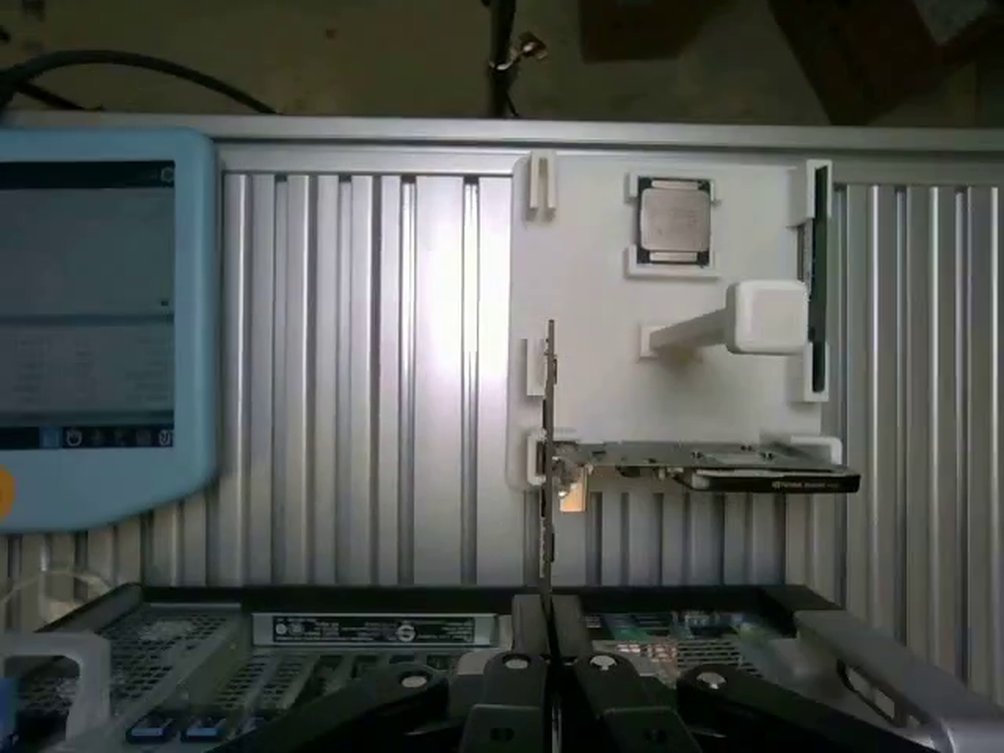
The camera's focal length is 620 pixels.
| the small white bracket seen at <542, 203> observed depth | 15.0 in. |
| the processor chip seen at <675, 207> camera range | 14.6 in. |
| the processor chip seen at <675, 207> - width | 1.7 in. |
